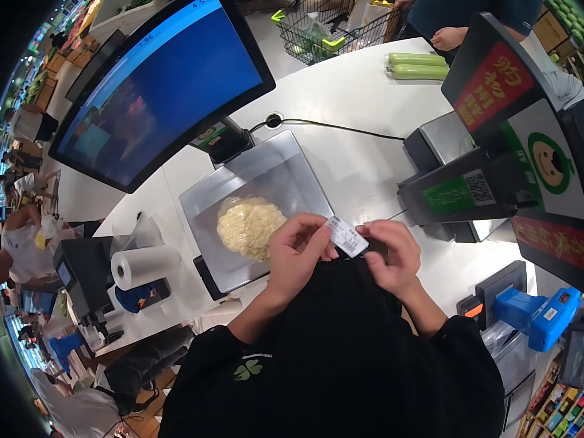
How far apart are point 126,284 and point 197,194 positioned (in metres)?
0.332

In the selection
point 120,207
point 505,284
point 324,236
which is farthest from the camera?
point 120,207

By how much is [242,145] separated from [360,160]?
1.136 feet

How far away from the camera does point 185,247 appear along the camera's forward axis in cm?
72.8

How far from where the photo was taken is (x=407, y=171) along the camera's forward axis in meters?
0.607

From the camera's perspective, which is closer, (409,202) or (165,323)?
(409,202)

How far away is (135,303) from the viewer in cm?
62.4

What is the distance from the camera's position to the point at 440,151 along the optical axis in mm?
441

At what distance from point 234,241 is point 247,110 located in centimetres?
46.8

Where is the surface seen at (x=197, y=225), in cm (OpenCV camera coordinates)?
(-25.5, 1.6, 57.2)

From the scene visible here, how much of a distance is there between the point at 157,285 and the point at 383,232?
75.8 centimetres

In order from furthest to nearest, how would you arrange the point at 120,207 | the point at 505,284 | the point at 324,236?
the point at 120,207, the point at 505,284, the point at 324,236

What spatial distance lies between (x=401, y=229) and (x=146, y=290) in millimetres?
797

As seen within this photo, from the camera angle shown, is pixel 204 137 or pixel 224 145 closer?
pixel 204 137

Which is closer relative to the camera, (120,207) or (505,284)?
(505,284)

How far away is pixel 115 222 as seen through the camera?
28.22 inches

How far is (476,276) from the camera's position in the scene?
56.6 cm

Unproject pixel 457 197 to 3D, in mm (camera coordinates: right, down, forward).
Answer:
(290, -41, 319)

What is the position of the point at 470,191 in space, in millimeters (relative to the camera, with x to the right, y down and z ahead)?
(285, -48, 277)

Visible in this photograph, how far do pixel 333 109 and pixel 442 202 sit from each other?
449 mm

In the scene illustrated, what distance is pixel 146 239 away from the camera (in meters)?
0.659

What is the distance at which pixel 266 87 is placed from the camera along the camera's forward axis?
0.341m

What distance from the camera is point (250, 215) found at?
45.7 cm
